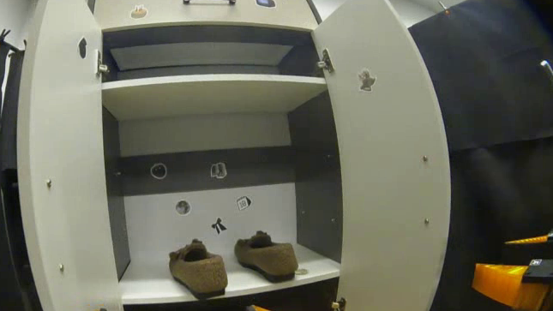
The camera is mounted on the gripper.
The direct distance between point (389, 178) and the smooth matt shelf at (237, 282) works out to 35.7cm.
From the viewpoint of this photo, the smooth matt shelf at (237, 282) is 48.2cm away.
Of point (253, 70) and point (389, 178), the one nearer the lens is point (389, 178).
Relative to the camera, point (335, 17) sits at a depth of 50.3cm.
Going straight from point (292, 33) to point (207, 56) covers 23.4cm.
